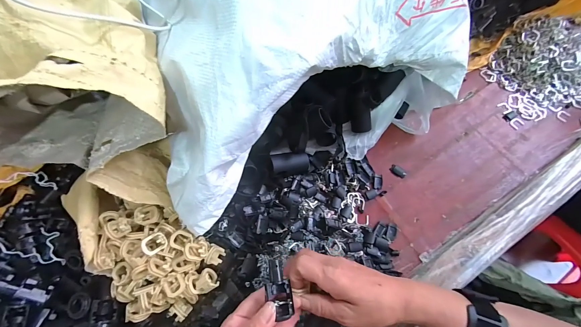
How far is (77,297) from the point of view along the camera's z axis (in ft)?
0.92

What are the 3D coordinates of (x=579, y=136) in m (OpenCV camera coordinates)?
(0.468, -0.044, 0.401)

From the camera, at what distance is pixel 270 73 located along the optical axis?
0.21 meters

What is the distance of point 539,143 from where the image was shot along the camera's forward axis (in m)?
0.40

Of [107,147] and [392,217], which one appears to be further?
[392,217]

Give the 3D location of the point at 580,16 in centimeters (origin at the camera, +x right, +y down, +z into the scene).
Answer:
(58.0, -29.4, 49.6)

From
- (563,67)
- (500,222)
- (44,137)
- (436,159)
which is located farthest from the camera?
(563,67)

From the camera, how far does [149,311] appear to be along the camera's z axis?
28.5 cm

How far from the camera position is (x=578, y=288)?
65.4 cm

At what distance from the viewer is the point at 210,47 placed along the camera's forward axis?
23.2cm

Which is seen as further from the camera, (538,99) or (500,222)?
(538,99)

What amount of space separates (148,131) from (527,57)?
61.8cm

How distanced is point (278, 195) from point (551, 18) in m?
0.59

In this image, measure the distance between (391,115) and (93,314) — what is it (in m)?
0.47

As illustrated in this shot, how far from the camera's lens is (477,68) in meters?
0.46

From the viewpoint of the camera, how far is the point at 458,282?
31.2 centimetres

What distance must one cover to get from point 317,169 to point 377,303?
0.646 feet

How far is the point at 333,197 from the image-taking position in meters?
0.37

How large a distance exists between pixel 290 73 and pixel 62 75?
0.18 metres

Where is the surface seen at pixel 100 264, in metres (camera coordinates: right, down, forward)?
(-0.214, 0.113, 0.278)

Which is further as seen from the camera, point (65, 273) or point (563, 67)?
point (563, 67)

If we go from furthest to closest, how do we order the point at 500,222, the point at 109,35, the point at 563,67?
the point at 563,67 > the point at 500,222 > the point at 109,35

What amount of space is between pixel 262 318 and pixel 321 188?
0.19m
